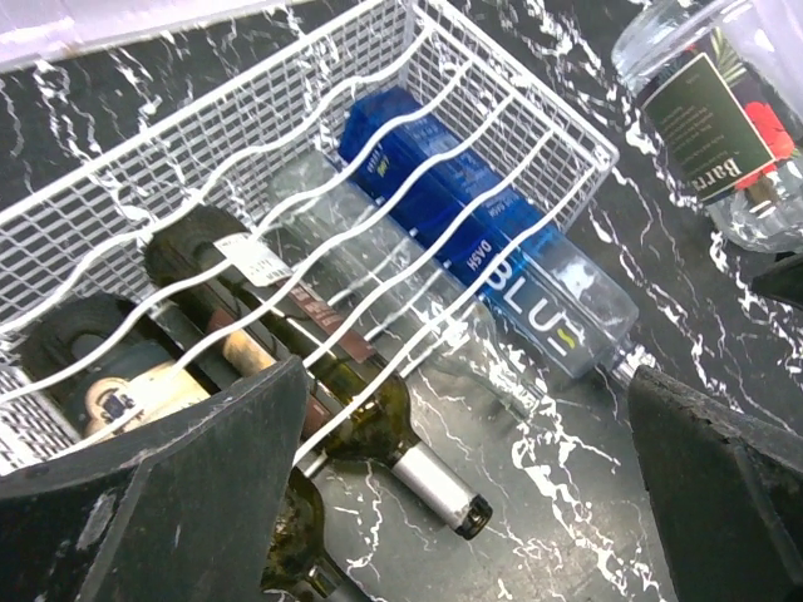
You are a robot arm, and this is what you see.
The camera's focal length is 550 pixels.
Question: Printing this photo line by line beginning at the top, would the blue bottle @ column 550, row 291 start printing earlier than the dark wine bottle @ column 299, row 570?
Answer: Yes.

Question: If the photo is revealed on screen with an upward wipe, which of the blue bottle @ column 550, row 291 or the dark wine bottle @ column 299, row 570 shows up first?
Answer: The dark wine bottle.

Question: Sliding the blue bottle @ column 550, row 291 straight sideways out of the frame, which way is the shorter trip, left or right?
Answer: Right.

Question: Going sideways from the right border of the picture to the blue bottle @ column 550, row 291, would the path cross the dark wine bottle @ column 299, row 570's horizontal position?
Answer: No.

